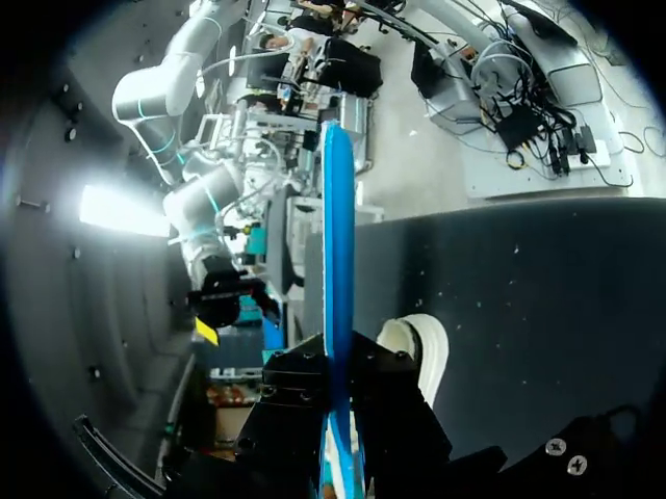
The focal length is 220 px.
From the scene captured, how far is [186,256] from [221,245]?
0.263ft

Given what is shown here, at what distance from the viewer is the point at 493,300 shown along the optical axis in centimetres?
16.4

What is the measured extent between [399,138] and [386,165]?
23.7cm

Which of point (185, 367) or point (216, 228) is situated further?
point (185, 367)

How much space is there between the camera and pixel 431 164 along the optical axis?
1.130m

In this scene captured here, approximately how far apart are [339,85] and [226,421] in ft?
15.914

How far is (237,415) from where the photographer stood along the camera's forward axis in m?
2.716

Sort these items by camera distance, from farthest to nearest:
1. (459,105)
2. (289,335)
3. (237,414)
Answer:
(237,414), (289,335), (459,105)

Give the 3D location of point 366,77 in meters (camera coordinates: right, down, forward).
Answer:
(0.245, -1.585, 1.476)

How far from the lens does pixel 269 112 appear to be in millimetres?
1670

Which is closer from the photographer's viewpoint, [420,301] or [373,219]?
[420,301]

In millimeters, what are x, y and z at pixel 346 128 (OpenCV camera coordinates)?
(57, -1058, 1619)

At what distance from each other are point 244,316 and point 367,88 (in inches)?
94.03

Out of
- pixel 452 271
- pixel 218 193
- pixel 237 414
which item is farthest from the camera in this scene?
pixel 237 414

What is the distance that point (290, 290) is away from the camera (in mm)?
1395

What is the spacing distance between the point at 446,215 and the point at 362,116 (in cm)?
187.0

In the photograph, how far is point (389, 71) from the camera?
141.4 centimetres

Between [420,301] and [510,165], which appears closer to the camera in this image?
[420,301]

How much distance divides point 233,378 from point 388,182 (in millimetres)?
4074

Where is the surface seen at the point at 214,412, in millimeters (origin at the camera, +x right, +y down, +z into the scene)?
(-2247, 2839, 2738)

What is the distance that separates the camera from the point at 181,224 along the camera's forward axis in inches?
13.79

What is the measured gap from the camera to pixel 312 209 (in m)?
1.417

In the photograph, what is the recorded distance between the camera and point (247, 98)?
1634 mm
